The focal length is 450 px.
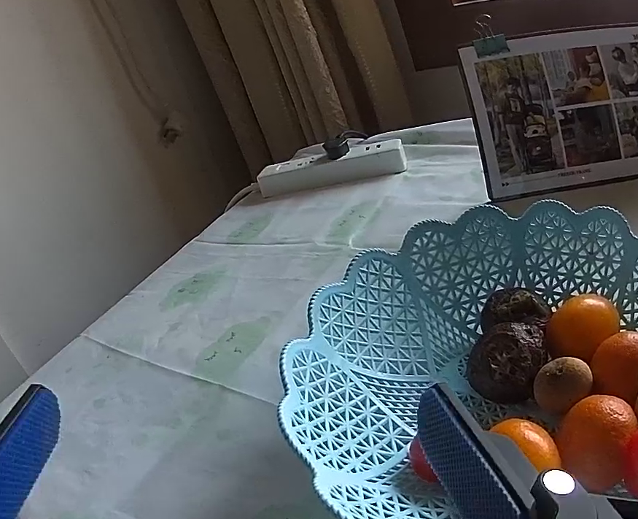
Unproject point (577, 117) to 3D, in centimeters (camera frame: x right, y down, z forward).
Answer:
(24.8, -12.9, 35.6)

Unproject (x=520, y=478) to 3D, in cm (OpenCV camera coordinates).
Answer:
(4.3, 4.3, 7.7)

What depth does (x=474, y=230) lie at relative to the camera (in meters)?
0.268

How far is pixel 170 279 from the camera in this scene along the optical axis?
44.1cm

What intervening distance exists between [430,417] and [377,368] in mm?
125

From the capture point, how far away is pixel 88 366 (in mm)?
334

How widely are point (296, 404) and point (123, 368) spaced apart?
198 mm

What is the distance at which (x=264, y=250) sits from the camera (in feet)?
1.435

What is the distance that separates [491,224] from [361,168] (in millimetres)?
282

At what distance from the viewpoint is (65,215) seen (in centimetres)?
64.5

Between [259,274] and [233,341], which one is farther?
[259,274]

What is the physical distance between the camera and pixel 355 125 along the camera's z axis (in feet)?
2.719

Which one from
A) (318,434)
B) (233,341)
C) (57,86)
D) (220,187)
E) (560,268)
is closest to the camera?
(318,434)

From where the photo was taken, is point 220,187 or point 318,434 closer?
point 318,434

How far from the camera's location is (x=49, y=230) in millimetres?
621

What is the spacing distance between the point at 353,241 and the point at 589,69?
288 millimetres

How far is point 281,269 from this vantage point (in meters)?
0.393

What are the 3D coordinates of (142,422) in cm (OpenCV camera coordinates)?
(-11.2, 10.7, 26.3)

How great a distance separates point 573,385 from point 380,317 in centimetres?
11.6

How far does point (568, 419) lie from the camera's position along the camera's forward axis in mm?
153

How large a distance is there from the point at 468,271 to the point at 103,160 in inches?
25.89

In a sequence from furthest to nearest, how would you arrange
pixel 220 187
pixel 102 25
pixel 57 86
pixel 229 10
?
pixel 220 187 → pixel 229 10 → pixel 102 25 → pixel 57 86

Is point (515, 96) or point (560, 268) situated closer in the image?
point (560, 268)
